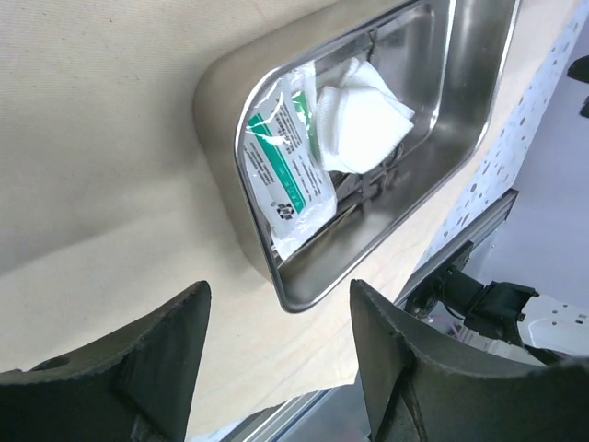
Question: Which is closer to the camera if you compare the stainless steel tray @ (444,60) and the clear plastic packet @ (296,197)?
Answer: The clear plastic packet is nearer.

